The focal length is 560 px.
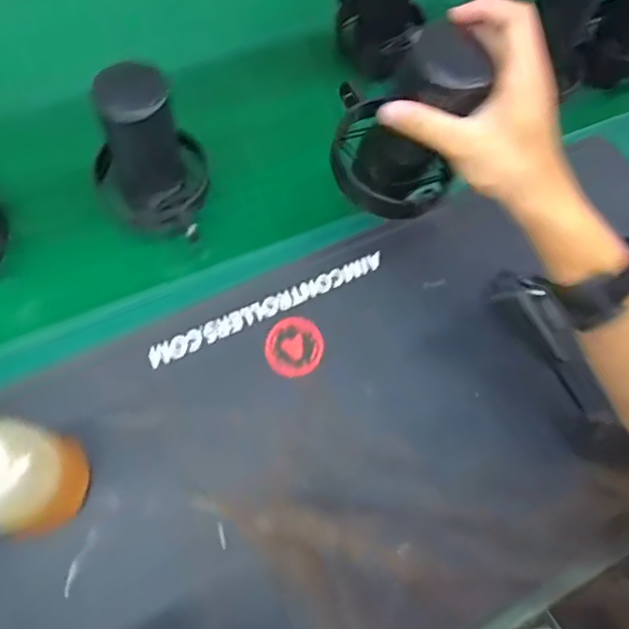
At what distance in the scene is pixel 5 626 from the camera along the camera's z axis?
0.398 m

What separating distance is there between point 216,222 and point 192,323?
146 millimetres

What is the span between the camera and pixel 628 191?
577mm

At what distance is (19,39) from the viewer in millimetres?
687

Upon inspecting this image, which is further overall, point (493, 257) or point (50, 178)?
point (50, 178)

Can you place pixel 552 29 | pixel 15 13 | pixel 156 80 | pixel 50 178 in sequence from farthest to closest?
pixel 50 178 → pixel 15 13 → pixel 552 29 → pixel 156 80

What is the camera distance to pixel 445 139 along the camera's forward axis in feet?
1.094

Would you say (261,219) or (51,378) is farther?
(261,219)

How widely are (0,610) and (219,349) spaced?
0.221 metres

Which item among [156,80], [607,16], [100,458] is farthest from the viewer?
[607,16]

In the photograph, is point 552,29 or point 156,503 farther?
point 552,29

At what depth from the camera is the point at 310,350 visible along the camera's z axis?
481 millimetres

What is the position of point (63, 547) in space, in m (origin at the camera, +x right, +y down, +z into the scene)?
(-0.174, 0.158, 0.418)

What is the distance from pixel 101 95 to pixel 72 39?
397mm

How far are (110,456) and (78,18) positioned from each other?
1.855 ft

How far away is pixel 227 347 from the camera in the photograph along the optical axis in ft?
1.585

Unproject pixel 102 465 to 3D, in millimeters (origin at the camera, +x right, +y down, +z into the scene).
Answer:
(-157, 109, 439)

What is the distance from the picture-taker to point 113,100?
15.60 inches

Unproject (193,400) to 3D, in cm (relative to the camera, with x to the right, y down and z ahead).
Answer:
(-9.8, 6.7, 47.2)

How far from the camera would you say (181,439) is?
46.4cm

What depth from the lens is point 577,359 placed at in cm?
39.3

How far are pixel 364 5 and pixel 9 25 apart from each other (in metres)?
0.460
